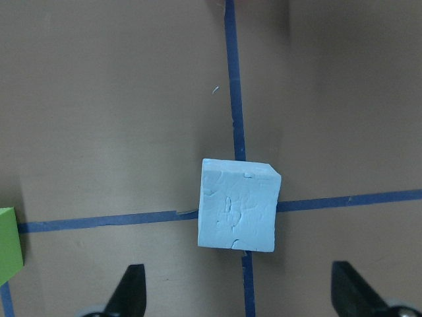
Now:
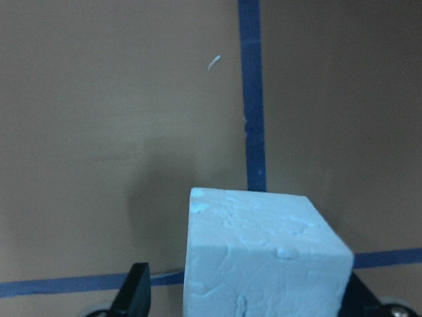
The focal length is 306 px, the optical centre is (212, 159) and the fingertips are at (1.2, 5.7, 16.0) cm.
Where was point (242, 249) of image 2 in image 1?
[228, 172]
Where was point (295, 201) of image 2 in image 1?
[260, 164]
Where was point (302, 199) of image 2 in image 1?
[265, 164]
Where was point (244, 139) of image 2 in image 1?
[232, 131]
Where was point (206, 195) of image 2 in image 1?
[211, 160]
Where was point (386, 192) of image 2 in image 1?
[316, 162]
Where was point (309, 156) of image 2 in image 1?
[269, 140]
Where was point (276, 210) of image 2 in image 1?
[249, 165]
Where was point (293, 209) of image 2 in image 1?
[258, 166]
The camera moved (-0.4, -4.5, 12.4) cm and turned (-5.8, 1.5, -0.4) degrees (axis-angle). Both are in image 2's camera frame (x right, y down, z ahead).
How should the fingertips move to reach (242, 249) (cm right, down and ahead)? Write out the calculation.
Same point in image 1: (228, 172)
Lens distortion: small
Corrected for the turn = (228, 172) rotated by (5.8, -1.5, 0.4) degrees = (220, 141)
Disparity in y = 141 - 249 = -108 px
Pixels from centre = 141 - 159 = -18 px
Depth = (focal length * move down - pixels from centre * move ahead) / disparity = (306 * (-4.5) - (-18) * 12.4) / (-108) = (-1377 - (-223.2)) / (-108) = -1153.8 / (-108) = 10.7 cm
Right of the camera = (x - centre x) * depth / focal length = (242 - 212) * 10.7 / 306 = 1.0 cm
Down from the camera = (y - centre y) * depth / focal length = (249 - 159) * 10.7 / 306 = 3.1 cm
Offset = (right, down, depth) - fingertips = (1.0, 3.1, 10.7) - (1.2, 5.7, 16.0) = (-0.2, -2.6, -5.3) cm
Would closing now pinch that exact spot? no
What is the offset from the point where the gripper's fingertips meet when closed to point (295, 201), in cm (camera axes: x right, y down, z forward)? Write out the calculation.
Same point in image 1: (260, 164)
Lens distortion: small
Corrected for the turn = (260, 164) rotated by (5.8, -1.5, 0.4) degrees = (252, 133)
Disparity in y = 133 - 201 = -68 px
Pixels from centre = 133 - 159 = -26 px
Depth = (focal length * move down - pixels from centre * move ahead) / disparity = (306 * (-4.5) - (-26) * 12.4) / (-68) = (-1377 - (-322.4)) / (-68) = -1054.6 / (-68) = 15.5 cm
Right of the camera = (x - centre x) * depth / focal length = (295 - 212) * 15.5 / 306 = 4.2 cm
Down from the camera = (y - centre y) * depth / focal length = (201 - 159) * 15.5 / 306 = 2.1 cm
Offset = (right, down, depth) - fingertips = (4.2, 2.1, 15.5) - (1.2, 5.7, 16.0) = (3.0, -3.6, -0.5) cm
Would closing now pinch that exact spot? no
